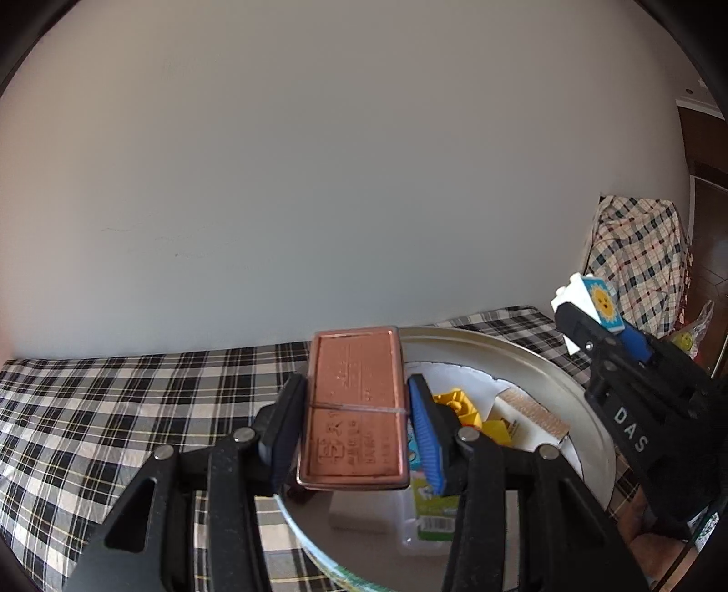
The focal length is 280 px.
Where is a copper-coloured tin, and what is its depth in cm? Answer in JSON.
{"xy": [355, 432], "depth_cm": 9.7}
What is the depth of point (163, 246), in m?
0.279
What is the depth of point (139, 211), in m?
0.250
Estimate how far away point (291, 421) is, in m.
0.090
